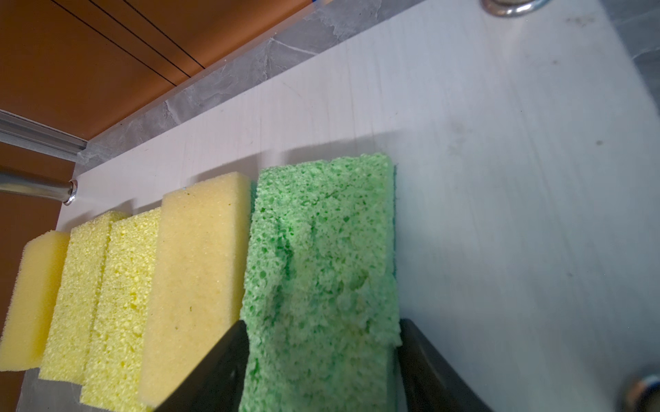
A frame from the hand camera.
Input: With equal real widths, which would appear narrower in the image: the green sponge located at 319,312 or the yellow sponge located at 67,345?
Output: the yellow sponge
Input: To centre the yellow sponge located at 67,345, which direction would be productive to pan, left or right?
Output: left
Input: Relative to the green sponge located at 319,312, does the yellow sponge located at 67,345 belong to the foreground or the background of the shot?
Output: the background
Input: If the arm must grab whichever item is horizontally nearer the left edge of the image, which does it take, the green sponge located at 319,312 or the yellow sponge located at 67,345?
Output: the yellow sponge
